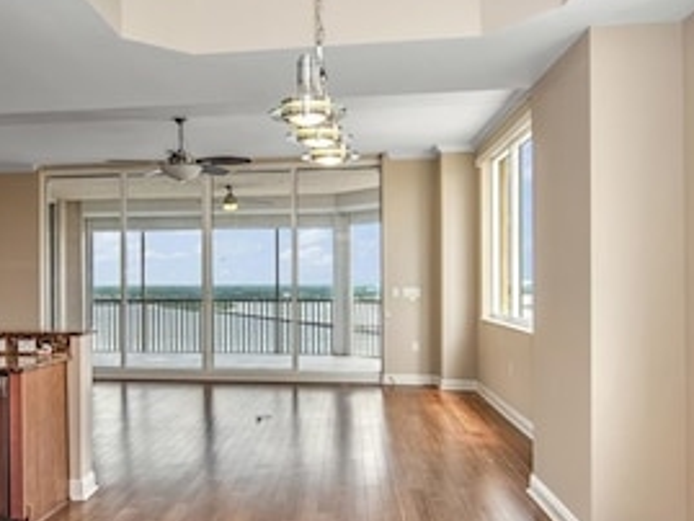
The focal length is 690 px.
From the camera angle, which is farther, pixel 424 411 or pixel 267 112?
pixel 424 411

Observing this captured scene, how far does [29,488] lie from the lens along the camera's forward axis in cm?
360

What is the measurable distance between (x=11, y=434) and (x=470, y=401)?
5.17 meters

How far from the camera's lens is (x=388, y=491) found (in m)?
4.42

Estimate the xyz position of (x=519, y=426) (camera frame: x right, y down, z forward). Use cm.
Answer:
(146, 147, 637)

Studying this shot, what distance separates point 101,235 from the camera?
29.5 feet

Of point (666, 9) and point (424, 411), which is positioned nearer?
point (666, 9)

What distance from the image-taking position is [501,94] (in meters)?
5.79

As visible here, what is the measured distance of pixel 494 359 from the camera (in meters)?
7.38

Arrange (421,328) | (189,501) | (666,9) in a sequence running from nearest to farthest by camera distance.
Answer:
(666,9), (189,501), (421,328)

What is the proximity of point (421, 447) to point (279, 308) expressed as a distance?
3746 mm

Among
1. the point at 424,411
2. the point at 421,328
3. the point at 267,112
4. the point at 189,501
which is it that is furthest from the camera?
the point at 421,328

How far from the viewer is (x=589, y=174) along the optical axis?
3.59 metres

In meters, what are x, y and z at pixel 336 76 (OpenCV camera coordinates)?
(-0.09, -1.07, 4.07)

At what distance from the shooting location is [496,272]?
7.83m

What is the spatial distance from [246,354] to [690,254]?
639cm

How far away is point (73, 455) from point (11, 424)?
0.70 metres

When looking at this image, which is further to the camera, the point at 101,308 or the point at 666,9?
the point at 101,308

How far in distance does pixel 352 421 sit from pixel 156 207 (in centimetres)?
415

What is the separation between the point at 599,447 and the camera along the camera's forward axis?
3566 millimetres

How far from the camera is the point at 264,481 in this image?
4555 millimetres

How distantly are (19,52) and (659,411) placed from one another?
12.1 ft

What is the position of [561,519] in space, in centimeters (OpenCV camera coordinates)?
(112, 141, 394)
